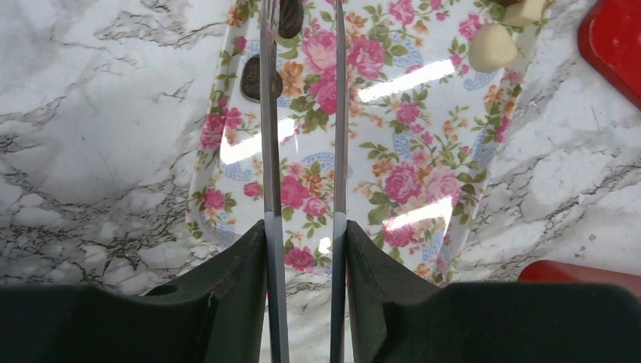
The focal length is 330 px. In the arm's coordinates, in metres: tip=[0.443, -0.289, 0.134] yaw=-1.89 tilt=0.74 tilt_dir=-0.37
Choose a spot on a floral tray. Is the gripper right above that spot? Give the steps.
Floral tray: pixel (432, 107)
Spot straight below the gripper: (307, 191)
Offset right in the image ~ 0.096 m
Offset up in the image ~ 0.063 m
Image right, in the arm's axes = (cos(yaw), sin(yaw)) = (cos(-1.89), sin(-1.89)) = (-0.314, -0.949)
Image up, in the arm's axes = (-sin(yaw), cos(yaw)) = (0.949, -0.314)
Move = offset right * image right + offset up * image up = 0.096 * (-0.314, -0.949) + 0.063 * (0.949, -0.314) = (0.030, -0.111) m
New position = tip + move = (0.443, -0.289) + (0.030, -0.111) = (0.473, -0.400) m
Distance to move = sqrt(0.030**2 + (-0.111)**2) = 0.115 m
Lined up (within 0.02 m)? 0.115 >= 0.02, so no
